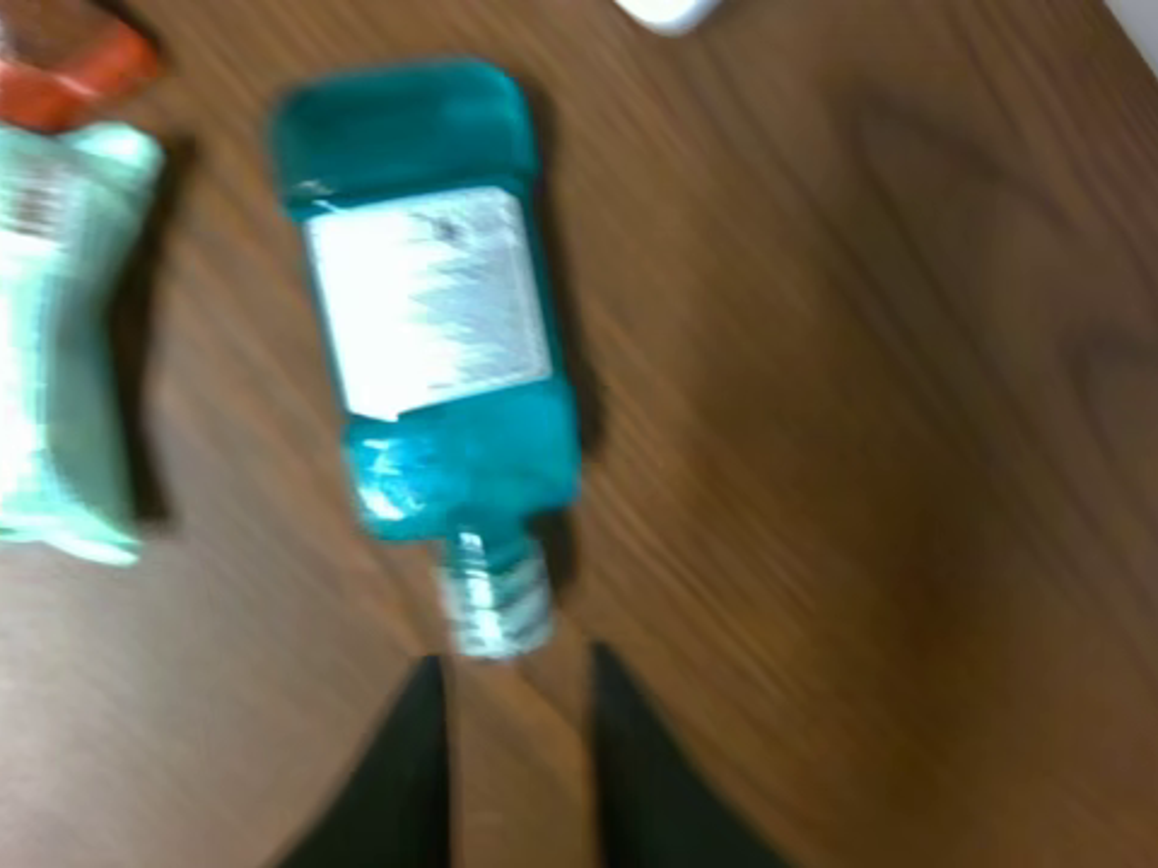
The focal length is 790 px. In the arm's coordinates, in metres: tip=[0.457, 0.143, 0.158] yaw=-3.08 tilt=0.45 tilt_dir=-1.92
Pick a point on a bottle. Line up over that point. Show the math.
Bottle: pixel (425, 338)
Going straight down, the gripper lands at: (409, 540)
Offset right in the image ≈ 0.004 m
Offset up in the image ≈ 0.058 m
Image right, in the arm's axes = (cos(yaw), sin(yaw)) = (cos(-3.08), sin(-3.08)) = (-0.998, -0.062)
Image up, in the arm's axes = (-sin(yaw), cos(yaw)) = (0.062, -0.998)
Move = offset right × image right + offset up × image up = 0.004 × (-0.998, -0.062) + 0.058 × (0.062, -0.998) = (0.000, -0.058) m
New position = tip + move = (0.457, 0.143) + (0.000, -0.058) = (0.457, 0.085) m
Distance to move = √(0.000² + (-0.058)²) = 0.058 m
Lined up already (within 0.02 m)? 0.058 ≥ 0.02, so no
